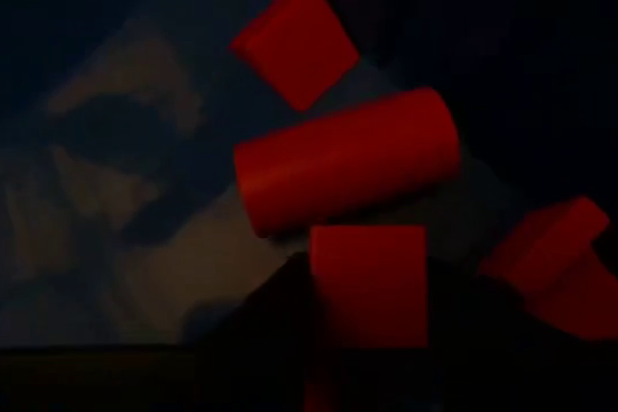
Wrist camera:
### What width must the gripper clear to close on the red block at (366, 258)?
27 mm

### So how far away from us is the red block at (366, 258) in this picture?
91 mm

